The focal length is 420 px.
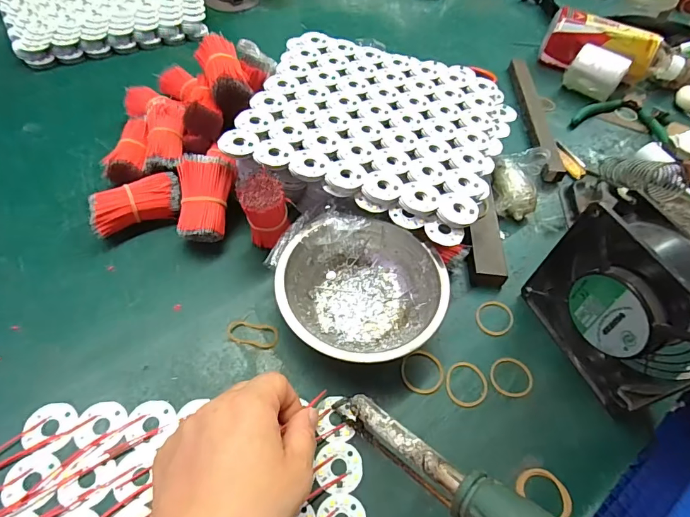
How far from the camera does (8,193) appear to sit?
0.376m

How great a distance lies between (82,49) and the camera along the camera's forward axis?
0.493 metres

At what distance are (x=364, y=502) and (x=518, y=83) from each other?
54.0 centimetres

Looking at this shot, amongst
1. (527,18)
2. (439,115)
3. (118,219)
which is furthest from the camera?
(527,18)

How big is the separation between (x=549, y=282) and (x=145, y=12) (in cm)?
56.3

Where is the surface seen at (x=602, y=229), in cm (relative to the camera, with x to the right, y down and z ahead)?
(17.3, -1.9, 28.2)

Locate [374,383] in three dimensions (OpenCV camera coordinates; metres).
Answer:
(0.022, 0.093, 0.314)

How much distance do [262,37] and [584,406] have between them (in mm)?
570

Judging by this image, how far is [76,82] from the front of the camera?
1.575 feet

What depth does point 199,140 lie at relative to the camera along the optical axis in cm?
39.0

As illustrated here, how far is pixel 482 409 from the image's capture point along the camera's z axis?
309 millimetres

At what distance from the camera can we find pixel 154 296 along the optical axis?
33.3 cm

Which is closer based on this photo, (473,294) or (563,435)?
(563,435)

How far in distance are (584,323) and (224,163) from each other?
0.313 m

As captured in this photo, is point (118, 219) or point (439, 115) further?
point (439, 115)

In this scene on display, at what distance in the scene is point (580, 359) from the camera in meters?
0.334

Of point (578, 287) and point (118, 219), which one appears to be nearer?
point (578, 287)

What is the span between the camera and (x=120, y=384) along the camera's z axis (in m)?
0.291

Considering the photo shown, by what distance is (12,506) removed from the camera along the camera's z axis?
243 mm

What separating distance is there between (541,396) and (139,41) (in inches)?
23.07

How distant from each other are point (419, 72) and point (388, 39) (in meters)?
0.221

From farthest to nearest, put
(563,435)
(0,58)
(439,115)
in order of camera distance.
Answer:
(0,58) > (439,115) > (563,435)

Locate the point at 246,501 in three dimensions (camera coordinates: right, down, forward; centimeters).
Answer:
(-4.6, 11.4, 19.7)
